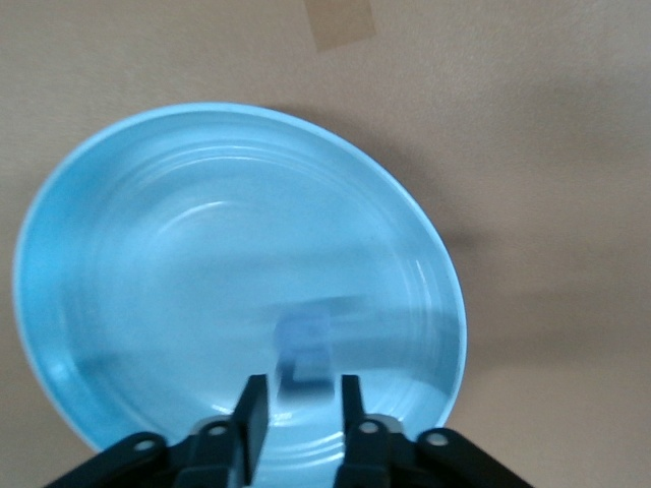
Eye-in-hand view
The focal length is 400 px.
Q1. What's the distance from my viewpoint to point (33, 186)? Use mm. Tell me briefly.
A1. Point (33, 186) appears at a camera distance of 183 mm.

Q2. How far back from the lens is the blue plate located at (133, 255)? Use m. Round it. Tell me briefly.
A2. The blue plate located at (133, 255) appears at a camera distance of 0.18 m.

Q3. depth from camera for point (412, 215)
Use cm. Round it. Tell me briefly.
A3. In this image, the depth of point (412, 215) is roughly 15 cm.

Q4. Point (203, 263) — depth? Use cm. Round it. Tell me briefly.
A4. Seen from the camera, point (203, 263) lies at a depth of 18 cm.

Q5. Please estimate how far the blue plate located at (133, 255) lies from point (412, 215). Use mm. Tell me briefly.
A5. Taking depth into account, the blue plate located at (133, 255) and point (412, 215) are 126 mm apart.

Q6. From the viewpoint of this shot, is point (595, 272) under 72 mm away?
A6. No.

